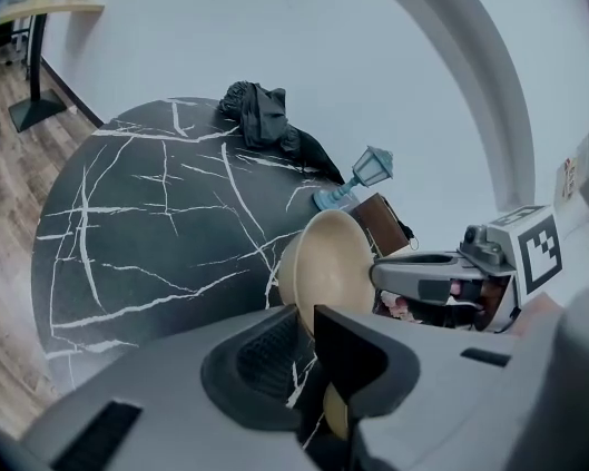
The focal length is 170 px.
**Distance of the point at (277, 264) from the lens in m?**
0.214 metres

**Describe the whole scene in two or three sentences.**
A wrist or hand-held camera looks past dark gripper fingers at a round, dark table with white marble-style veins. On and around it are a cream bowl, a light blue lantern-shaped item, a brown item and some bunched black fabric, with a second gripper-like device carrying a black-and-white marker on the right. Behind are pale walls, and there's a wood-look floor on the left.

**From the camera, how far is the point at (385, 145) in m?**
0.541 metres

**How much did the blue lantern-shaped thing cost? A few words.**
Can't tell from the photo.

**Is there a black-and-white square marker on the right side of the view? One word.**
Yes

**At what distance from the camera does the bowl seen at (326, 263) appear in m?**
0.176 metres

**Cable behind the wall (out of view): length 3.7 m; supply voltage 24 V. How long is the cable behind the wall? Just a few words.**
3.7 m

